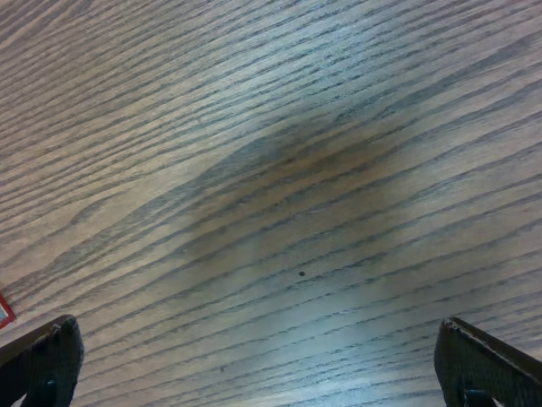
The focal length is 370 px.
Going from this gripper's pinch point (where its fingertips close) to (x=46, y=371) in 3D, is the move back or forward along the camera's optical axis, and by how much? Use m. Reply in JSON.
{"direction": "back", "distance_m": 0.017}

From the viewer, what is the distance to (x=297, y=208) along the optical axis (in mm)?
162

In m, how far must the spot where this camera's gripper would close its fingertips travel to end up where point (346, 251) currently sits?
0.078

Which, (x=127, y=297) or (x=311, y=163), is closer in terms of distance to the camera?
(x=311, y=163)

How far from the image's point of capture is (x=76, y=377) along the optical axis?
0.301 ft

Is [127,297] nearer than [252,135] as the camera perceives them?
No

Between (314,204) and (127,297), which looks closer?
(314,204)

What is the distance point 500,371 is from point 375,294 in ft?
0.305

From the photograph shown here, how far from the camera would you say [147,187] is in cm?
16.8

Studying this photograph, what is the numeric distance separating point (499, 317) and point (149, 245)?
0.523 feet

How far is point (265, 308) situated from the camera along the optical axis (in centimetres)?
17.3

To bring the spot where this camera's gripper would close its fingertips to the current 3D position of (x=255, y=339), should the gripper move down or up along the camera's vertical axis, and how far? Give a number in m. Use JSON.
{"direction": "down", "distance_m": 0.031}

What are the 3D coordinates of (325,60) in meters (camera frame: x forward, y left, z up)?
(0.148, -0.022, 0.058)

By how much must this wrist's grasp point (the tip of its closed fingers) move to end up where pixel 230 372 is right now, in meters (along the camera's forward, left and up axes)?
(0.087, 0.016, -0.050)

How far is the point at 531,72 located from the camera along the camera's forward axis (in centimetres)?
14.0

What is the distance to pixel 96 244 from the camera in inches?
7.00

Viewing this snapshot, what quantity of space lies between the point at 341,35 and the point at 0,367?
148 mm

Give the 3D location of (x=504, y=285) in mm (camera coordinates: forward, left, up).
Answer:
(157, -98, -34)

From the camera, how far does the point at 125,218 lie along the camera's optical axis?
0.173 m

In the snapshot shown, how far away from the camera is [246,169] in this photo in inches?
6.34

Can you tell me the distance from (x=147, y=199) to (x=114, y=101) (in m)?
0.047

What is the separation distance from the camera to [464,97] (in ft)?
0.475

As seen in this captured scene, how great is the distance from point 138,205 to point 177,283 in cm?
4.2

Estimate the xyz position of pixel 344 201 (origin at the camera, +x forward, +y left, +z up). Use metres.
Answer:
(0.158, -0.031, 0.001)

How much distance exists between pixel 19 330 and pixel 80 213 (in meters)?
0.082
